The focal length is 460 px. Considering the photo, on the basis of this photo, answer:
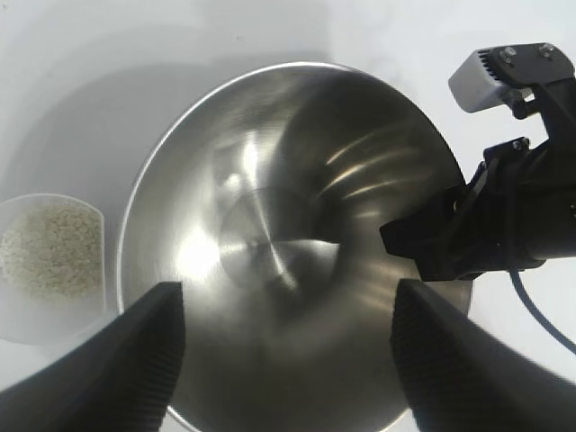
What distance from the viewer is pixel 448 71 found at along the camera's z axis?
0.40m

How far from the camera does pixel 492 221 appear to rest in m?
0.23

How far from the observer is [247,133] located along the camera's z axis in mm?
293

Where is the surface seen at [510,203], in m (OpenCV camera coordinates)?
(0.103, 0.000, 0.222)

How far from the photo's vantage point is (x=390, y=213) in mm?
306

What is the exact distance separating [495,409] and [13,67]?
31.0 centimetres

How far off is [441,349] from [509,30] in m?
0.42

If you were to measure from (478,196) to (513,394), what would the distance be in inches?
7.16

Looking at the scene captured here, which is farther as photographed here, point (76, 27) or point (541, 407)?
point (76, 27)

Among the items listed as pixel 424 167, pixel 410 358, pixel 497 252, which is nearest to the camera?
pixel 410 358

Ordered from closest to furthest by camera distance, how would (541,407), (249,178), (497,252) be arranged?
(541,407) < (497,252) < (249,178)

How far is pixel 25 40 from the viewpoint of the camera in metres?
0.28

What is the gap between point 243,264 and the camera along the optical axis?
33.4cm

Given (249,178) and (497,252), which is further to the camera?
(249,178)

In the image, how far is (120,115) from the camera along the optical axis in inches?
11.94

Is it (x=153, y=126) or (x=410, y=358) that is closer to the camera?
(x=410, y=358)

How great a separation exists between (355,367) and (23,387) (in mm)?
242

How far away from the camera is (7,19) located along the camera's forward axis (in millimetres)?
279

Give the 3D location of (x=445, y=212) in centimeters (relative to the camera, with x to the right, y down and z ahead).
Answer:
(8.5, 0.5, 26.0)

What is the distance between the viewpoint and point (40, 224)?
0.28m

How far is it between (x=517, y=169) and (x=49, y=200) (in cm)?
26.5

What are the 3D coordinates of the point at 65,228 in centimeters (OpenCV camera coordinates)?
(-14.0, 1.5, 28.7)

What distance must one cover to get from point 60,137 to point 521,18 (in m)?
0.41
